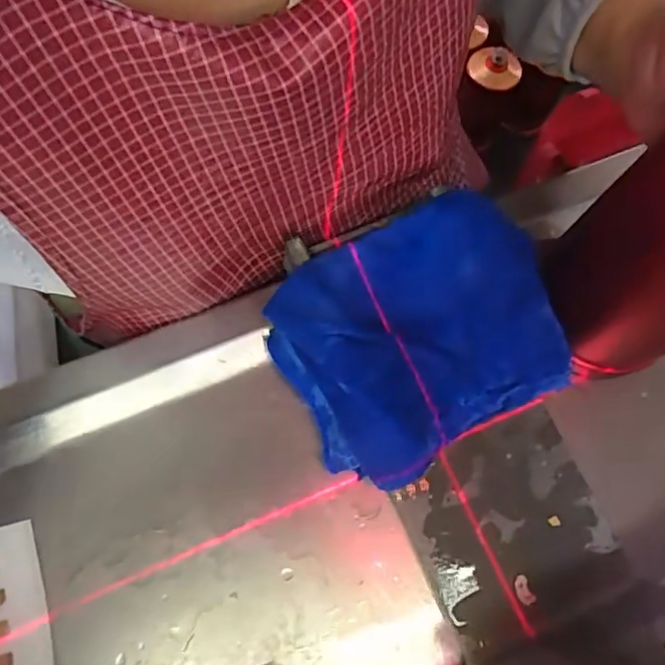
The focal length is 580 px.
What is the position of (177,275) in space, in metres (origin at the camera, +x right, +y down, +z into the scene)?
(-0.079, -0.029, 0.293)

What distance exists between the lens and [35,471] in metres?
0.318

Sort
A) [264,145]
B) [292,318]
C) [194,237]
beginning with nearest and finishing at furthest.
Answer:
[264,145], [194,237], [292,318]

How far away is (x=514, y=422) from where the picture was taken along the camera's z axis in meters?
0.331

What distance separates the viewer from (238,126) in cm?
23.2

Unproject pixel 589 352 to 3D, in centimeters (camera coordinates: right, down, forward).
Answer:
(14.8, 1.1, 34.3)

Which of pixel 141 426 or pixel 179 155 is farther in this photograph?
pixel 141 426

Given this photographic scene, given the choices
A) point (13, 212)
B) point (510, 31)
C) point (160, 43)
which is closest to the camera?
point (160, 43)

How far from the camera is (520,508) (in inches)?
12.53

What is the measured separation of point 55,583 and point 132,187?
0.214m

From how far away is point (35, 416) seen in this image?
323 millimetres

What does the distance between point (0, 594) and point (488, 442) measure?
273 millimetres

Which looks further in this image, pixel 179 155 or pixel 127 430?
pixel 127 430

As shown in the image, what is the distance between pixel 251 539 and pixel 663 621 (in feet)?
0.642

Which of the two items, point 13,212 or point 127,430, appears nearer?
point 13,212

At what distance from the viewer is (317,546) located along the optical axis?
1.033 ft

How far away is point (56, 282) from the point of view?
266mm

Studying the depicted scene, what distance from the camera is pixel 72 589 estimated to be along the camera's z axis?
0.300m

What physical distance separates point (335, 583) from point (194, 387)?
0.134 metres

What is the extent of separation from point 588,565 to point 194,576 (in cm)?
21.0

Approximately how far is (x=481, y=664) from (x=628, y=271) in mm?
212

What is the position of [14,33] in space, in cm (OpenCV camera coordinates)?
(-9.6, -9.0, 17.3)

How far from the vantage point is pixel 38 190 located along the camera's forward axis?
214 millimetres
